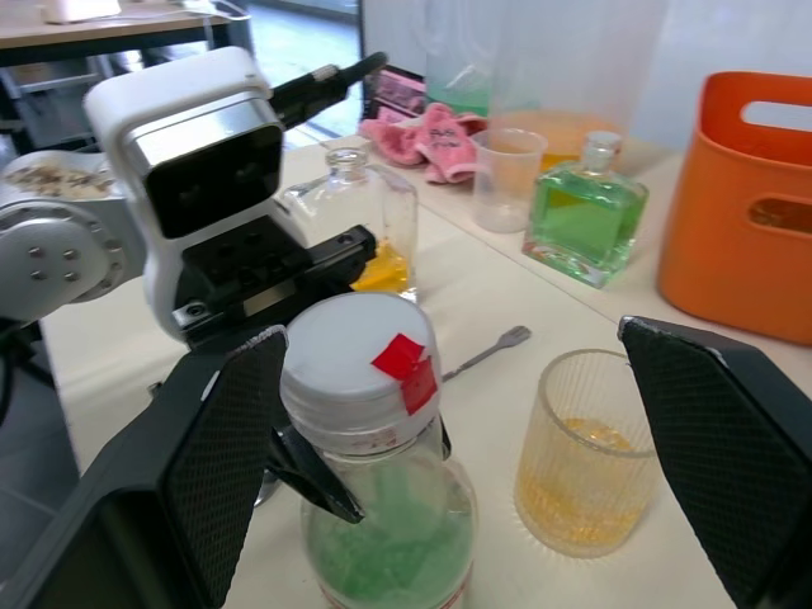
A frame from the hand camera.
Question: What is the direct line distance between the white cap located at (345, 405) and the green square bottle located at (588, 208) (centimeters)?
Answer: 38.0 centimeters

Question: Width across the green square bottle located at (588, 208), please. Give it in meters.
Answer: 0.094 meters

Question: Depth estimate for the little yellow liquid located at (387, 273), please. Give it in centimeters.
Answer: 38.6 centimeters

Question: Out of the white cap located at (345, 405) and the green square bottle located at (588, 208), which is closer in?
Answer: The white cap

